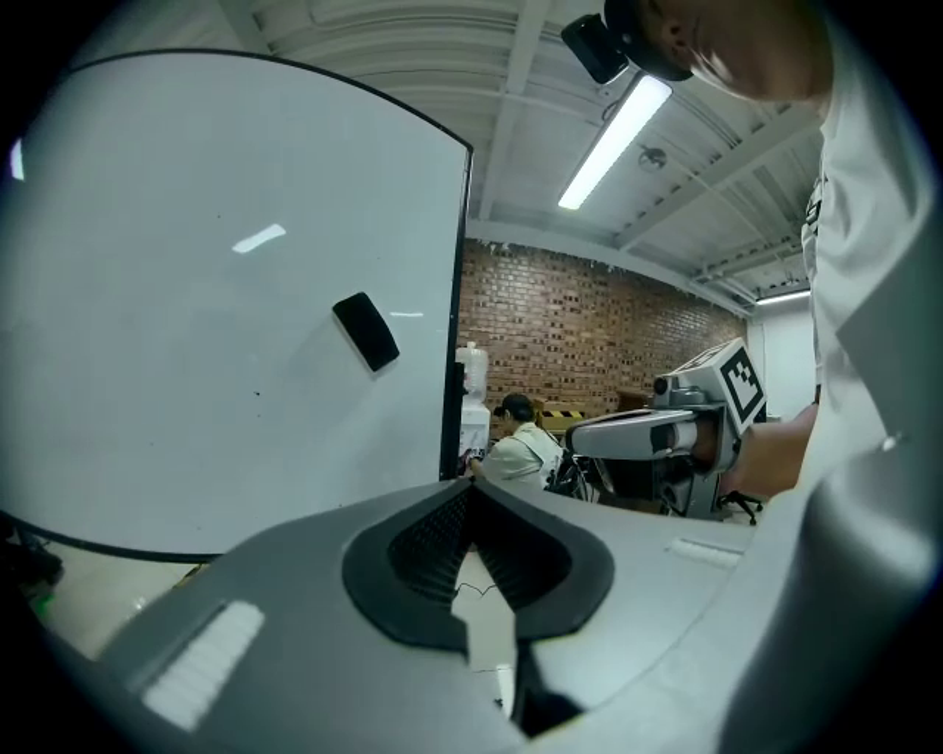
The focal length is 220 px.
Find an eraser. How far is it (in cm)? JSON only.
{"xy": [366, 332], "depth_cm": 30.2}
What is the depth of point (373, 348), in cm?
31.1
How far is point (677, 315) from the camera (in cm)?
259.0
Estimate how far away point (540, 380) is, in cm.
237.5
